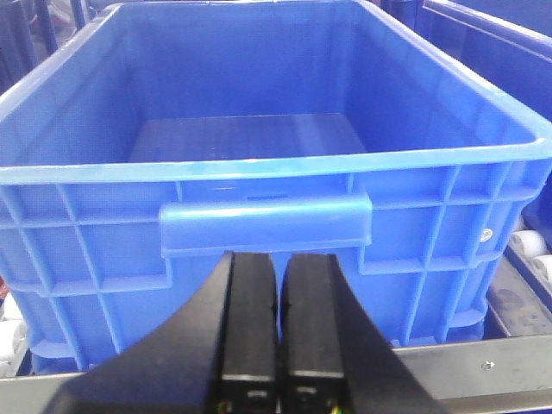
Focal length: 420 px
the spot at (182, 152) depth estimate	533 millimetres
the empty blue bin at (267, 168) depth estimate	194 millimetres
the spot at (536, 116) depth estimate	246 millimetres
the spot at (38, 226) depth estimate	212 millimetres
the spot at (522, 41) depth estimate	394 millimetres
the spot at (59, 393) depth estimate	61 millimetres
